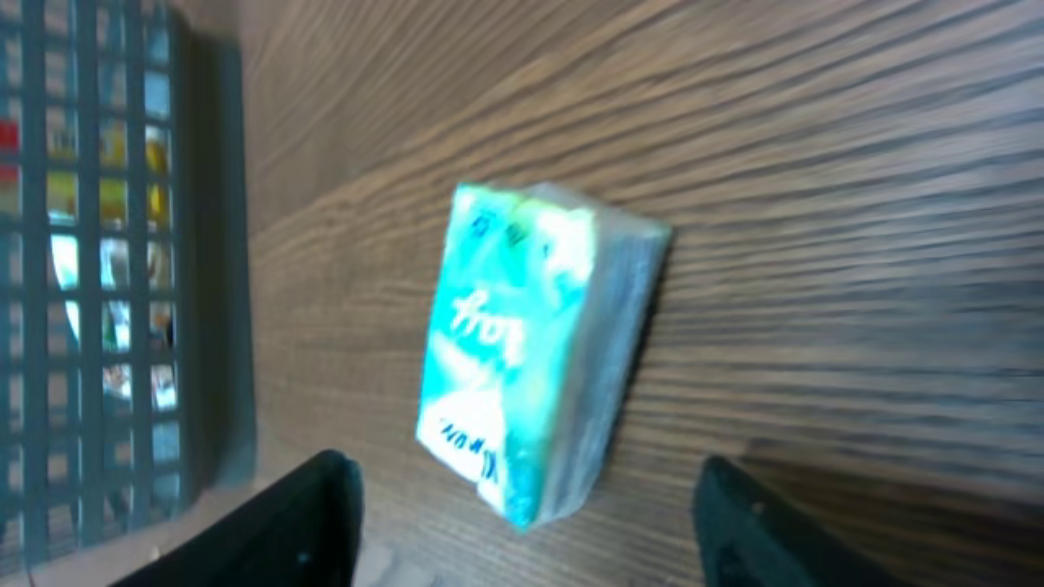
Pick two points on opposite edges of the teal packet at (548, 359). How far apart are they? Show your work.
Physical size ≈ 5.0 cm
Edge pixels: (430, 325), (626, 382)
Size in pixels = √((626 - 430)² + (382 - 325)²) = 204 px
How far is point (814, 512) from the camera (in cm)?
9.8
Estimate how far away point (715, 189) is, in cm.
11.2
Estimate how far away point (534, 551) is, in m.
0.155
